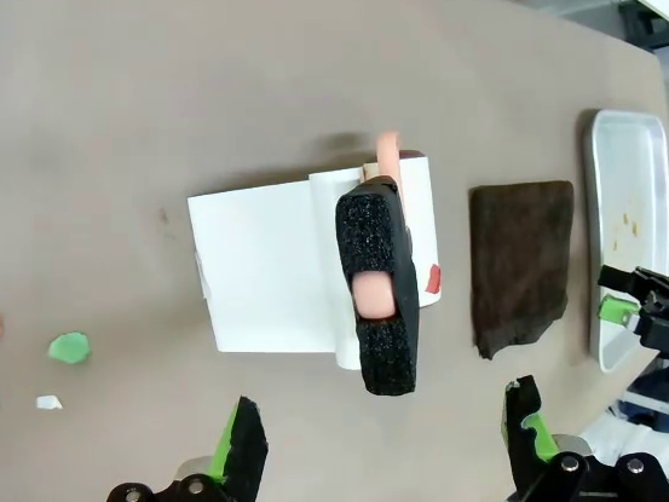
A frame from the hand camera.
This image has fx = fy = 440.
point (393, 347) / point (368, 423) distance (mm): 218
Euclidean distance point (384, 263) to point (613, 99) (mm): 585
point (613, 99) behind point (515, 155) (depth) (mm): 115
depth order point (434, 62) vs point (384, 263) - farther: point (434, 62)
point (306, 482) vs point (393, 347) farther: point (306, 482)
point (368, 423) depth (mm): 350
